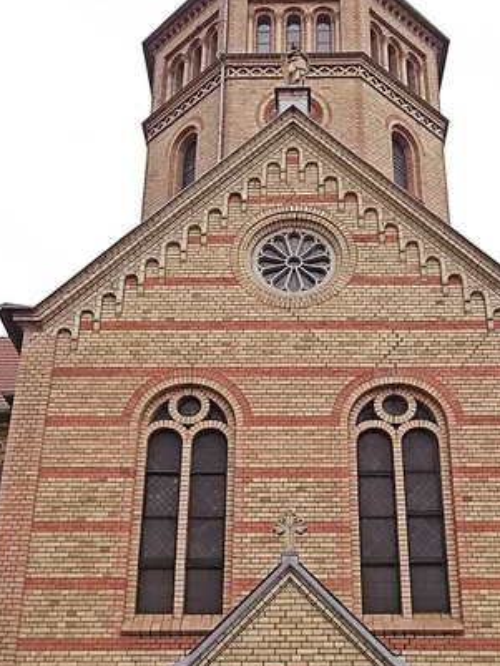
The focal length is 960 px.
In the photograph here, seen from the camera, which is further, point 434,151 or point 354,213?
point 434,151

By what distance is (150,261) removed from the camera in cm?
1490

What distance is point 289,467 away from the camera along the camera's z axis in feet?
42.9

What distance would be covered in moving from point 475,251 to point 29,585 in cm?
802

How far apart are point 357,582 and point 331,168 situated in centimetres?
671

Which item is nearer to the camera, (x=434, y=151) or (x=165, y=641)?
(x=165, y=641)

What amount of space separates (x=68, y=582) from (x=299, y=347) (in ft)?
15.0

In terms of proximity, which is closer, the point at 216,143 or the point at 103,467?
the point at 103,467

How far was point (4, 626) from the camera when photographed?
12200 millimetres

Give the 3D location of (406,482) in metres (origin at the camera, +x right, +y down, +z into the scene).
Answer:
(2.16, 2.07, 13.14)

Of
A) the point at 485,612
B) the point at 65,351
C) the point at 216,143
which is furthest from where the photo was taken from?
the point at 216,143

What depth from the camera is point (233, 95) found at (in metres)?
22.5

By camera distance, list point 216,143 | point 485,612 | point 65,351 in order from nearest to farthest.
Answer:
point 485,612 < point 65,351 < point 216,143

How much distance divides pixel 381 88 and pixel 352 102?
1.21 metres

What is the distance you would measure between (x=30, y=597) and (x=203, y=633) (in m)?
2.33

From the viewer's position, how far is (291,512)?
41.7 ft

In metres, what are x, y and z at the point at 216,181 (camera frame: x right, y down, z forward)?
(-0.53, -2.42, 15.42)

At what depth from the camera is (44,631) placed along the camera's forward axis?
12205 millimetres

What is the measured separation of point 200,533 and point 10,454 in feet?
9.48

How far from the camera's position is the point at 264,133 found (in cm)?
1577

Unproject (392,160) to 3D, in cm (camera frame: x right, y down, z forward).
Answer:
(336, -406, 2255)

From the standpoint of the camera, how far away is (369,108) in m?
22.2

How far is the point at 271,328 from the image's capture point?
46.5ft
